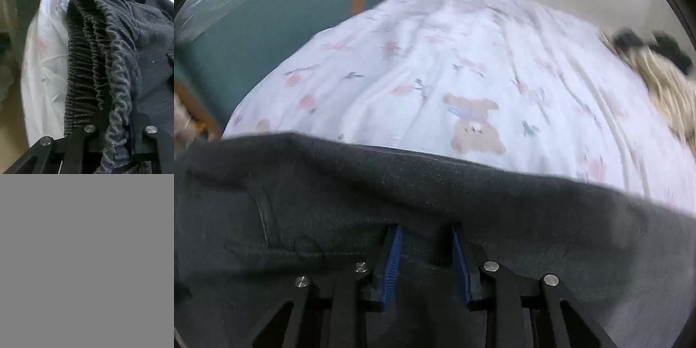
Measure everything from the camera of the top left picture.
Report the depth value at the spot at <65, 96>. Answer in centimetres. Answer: 11.7 cm
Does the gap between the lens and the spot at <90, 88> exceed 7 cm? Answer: Yes
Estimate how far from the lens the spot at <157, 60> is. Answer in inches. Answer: 6.1 in
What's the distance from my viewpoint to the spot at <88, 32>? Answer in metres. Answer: 0.124 m
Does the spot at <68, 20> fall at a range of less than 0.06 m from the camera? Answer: No
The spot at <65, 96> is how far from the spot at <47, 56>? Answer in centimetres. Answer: 3.8 cm
